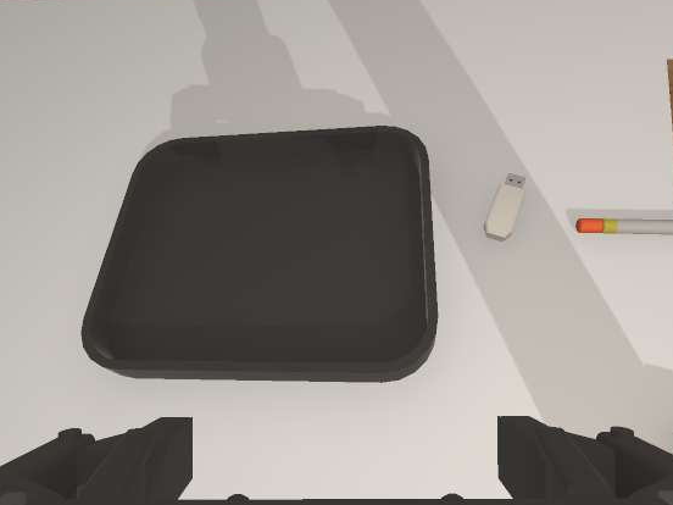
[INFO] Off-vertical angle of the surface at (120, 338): 90 deg
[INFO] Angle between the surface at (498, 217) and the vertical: 89 deg
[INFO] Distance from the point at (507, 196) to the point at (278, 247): 15.8 cm
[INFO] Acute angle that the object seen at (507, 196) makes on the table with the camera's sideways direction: 65 deg
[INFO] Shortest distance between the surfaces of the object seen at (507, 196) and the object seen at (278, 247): 3.4 cm
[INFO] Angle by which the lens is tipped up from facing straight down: 30 deg
